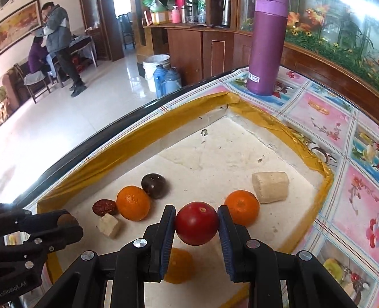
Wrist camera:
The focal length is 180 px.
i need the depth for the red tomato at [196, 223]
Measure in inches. Around 4.0 in
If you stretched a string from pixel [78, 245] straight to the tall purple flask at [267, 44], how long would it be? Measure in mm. Around 419 mm
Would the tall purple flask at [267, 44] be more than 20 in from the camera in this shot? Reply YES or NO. NO
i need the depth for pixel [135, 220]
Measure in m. Around 0.162 m
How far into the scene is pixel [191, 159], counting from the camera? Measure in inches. Around 8.7 in
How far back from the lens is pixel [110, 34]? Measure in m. Around 2.623 m
